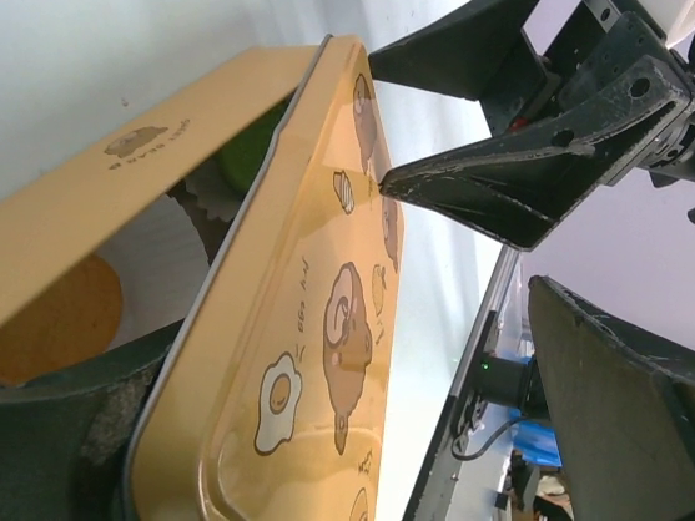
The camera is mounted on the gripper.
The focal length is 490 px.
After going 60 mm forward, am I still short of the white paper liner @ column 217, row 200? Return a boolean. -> false
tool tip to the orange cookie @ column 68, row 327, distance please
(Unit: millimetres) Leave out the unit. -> 98
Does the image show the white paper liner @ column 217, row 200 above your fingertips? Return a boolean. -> true
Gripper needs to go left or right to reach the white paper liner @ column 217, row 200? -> left
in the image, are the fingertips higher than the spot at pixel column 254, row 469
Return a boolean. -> true
